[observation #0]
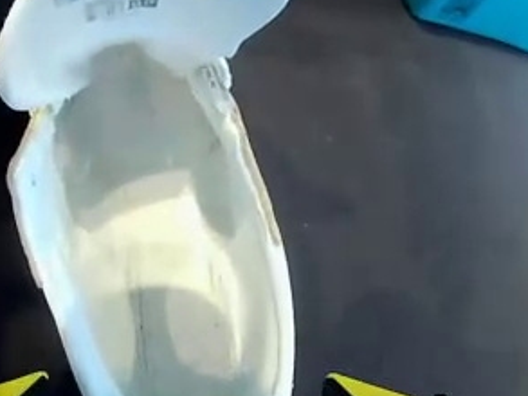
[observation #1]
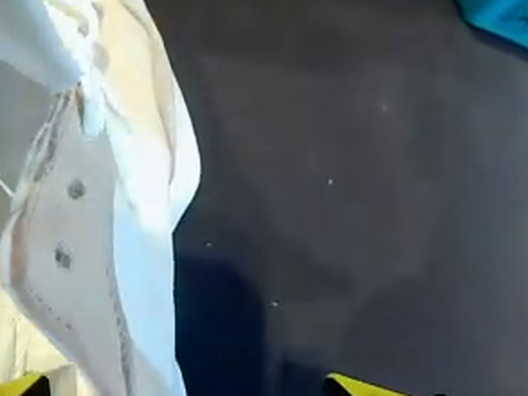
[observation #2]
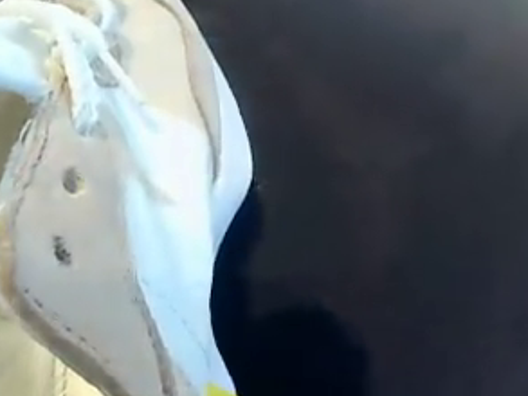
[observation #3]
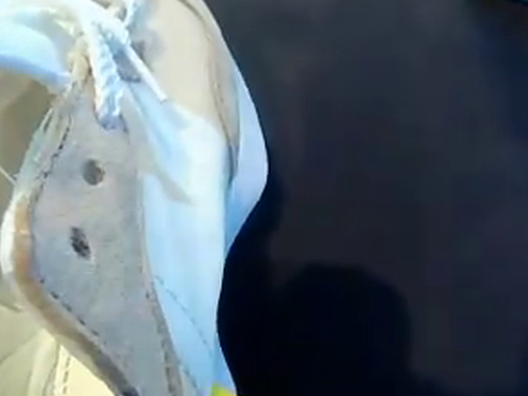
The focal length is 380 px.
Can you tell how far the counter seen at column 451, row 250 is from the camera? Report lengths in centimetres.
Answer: 18.7
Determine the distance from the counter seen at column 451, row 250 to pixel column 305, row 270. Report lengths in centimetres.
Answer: 8.2
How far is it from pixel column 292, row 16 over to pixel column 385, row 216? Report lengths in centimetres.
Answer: 14.6
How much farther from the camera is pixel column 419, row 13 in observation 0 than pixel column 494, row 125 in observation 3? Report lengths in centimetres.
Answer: 11.3
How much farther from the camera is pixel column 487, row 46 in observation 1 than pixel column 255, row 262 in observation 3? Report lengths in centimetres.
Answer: 5.2
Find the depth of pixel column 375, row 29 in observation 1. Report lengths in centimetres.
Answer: 21.8
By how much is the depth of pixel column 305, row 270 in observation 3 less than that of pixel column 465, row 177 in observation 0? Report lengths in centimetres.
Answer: 10.0
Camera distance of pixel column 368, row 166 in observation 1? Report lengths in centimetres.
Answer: 19.2
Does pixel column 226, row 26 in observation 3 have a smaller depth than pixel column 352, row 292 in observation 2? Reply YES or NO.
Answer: NO
